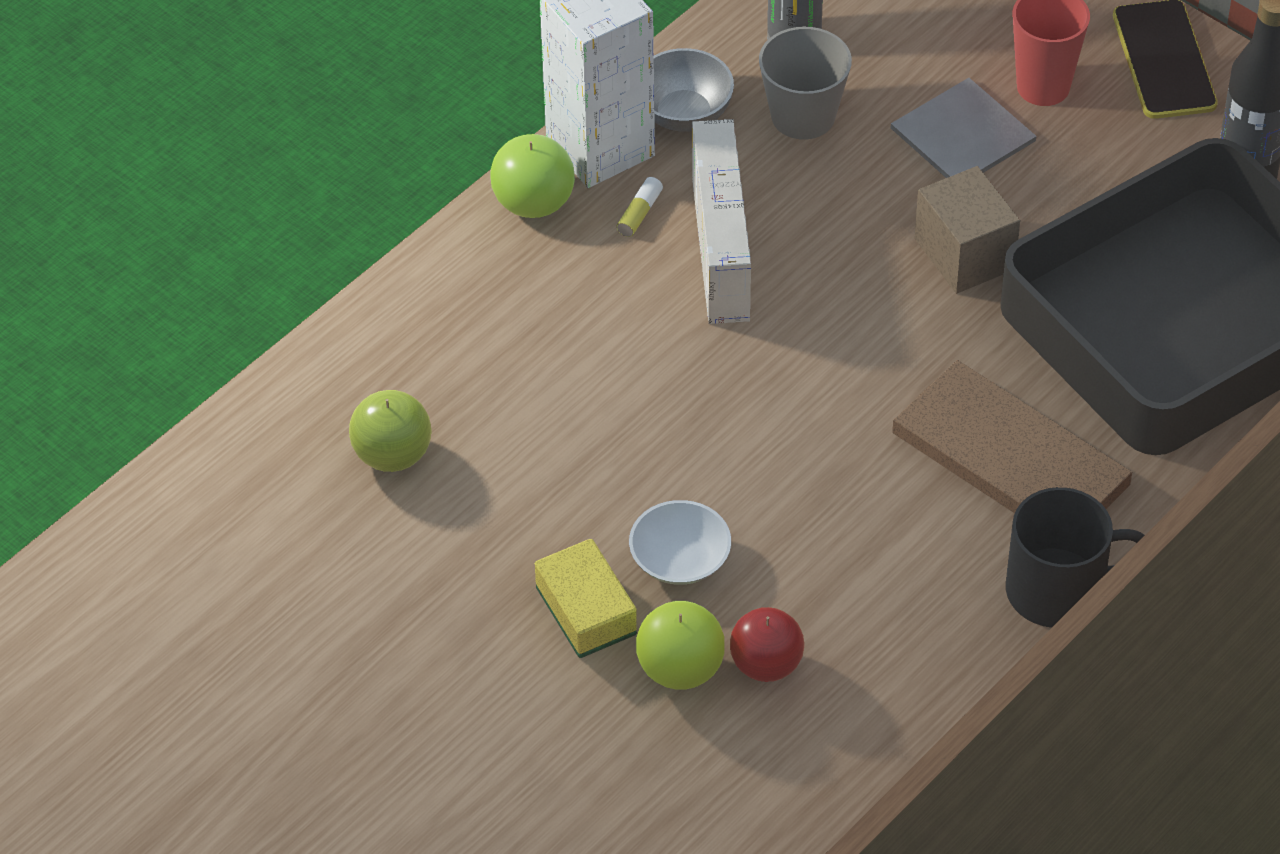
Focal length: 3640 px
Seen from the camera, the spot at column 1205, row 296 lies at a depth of 3.4 m.
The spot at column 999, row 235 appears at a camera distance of 3.4 m.
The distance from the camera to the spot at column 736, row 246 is 3.3 m.
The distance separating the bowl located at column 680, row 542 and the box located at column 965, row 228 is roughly 0.4 m.
